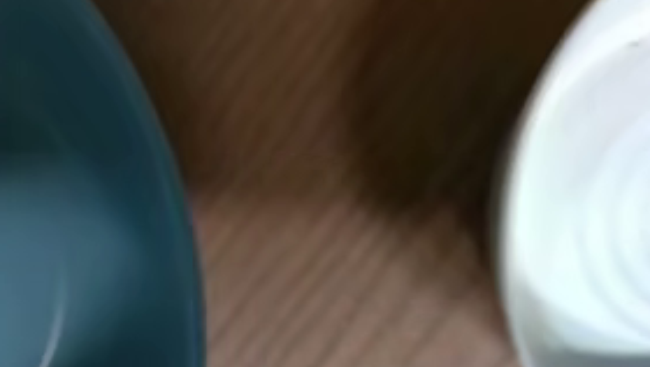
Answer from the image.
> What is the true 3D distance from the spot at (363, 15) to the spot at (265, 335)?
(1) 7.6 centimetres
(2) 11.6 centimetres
1
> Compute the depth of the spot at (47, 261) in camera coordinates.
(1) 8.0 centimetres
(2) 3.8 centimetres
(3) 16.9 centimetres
3
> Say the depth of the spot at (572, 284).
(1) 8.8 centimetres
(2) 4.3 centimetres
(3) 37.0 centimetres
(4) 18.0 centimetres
4
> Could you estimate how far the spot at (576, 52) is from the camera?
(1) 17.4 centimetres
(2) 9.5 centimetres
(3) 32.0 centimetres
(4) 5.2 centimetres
1
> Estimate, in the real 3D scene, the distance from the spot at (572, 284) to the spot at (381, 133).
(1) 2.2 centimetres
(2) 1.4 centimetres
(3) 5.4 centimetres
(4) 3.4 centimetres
3
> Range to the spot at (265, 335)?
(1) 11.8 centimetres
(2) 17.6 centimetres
2
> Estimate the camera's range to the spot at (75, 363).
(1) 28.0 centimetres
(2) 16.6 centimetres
2
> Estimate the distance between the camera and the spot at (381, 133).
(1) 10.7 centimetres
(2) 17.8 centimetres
2
